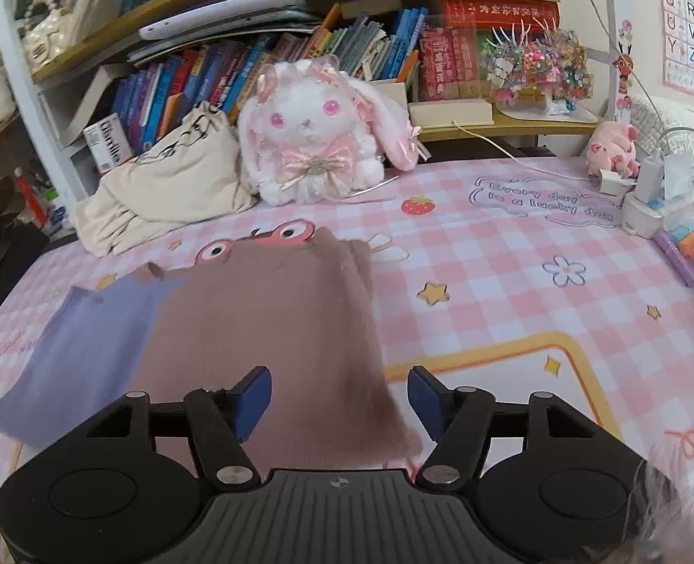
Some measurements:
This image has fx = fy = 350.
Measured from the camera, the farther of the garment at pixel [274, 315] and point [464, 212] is point [464, 212].
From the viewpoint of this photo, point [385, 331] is 253 mm away.
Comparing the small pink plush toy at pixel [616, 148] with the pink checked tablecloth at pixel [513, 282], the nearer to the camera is the pink checked tablecloth.
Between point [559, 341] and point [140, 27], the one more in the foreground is point [559, 341].
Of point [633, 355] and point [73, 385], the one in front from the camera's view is point [633, 355].
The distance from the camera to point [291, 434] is 190 mm.
